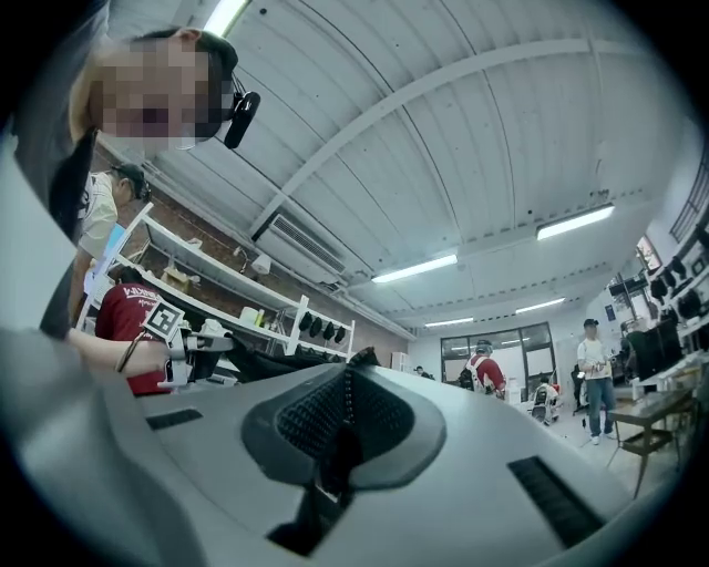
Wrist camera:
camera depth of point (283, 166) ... 153.5 centimeters.
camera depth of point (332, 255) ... 248.4 centimeters.
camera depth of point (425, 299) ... 377.6 centimeters.
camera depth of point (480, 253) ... 191.1 centimeters.
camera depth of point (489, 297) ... 319.9 centimeters.
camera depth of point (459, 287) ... 312.3 centimeters.
